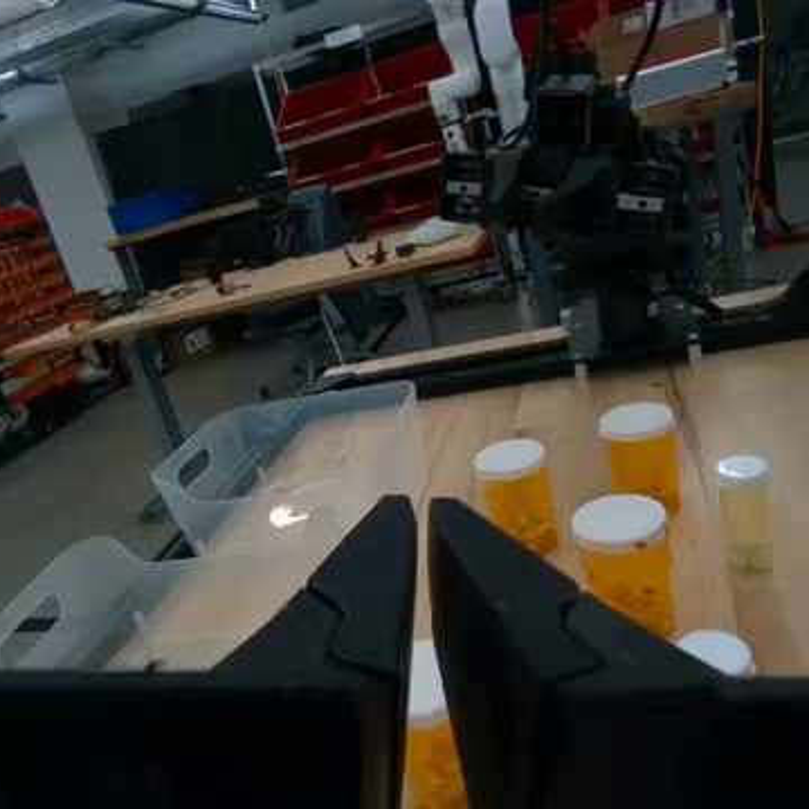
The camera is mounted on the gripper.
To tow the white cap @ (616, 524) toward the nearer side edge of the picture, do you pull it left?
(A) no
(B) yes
A
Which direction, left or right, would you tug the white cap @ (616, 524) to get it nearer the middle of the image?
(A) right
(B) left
B
